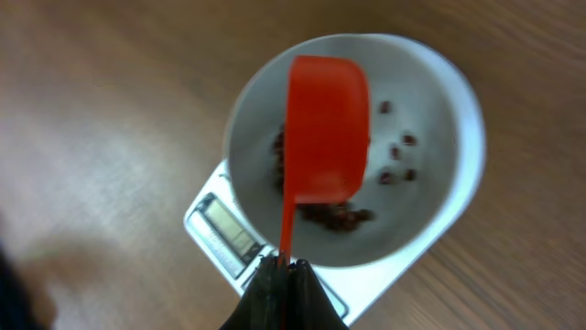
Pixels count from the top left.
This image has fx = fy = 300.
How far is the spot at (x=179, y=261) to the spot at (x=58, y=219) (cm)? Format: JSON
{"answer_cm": 17.5}
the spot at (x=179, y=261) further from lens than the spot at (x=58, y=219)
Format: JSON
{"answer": false}
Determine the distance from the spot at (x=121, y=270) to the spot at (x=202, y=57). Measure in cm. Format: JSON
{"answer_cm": 22.8}
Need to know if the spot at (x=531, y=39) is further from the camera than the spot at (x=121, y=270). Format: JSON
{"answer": false}
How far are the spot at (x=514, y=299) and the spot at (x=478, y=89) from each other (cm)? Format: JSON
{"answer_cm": 14.0}
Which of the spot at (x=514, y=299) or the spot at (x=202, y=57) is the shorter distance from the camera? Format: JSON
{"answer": "spot at (x=514, y=299)"}
